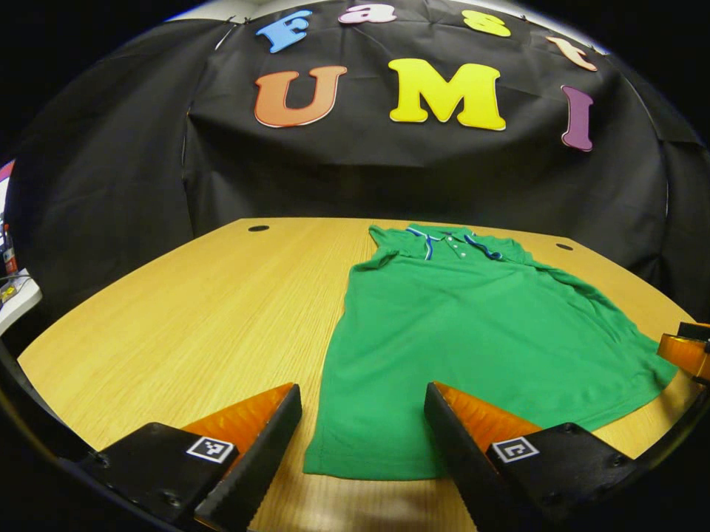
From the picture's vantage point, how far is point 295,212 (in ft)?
2.59

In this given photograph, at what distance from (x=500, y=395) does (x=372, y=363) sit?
11.6cm

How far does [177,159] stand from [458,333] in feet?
3.23

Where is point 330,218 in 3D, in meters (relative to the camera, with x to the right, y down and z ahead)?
(-0.078, -0.169, 0.723)

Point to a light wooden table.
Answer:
(187, 310)

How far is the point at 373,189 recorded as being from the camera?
72.5cm

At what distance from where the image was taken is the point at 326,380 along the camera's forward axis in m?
0.17

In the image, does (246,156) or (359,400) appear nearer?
(359,400)

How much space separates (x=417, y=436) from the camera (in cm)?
11.5

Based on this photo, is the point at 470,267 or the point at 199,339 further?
the point at 470,267

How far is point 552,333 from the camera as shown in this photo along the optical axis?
0.19m

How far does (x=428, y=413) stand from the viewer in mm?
120

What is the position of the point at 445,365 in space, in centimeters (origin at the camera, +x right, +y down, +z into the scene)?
(7.9, 9.9, 18.0)

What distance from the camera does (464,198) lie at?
2.301ft

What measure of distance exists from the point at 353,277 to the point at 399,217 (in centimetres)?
49.1

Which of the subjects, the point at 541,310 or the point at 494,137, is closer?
the point at 541,310

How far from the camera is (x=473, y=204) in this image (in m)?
0.71

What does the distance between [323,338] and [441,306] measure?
0.478ft
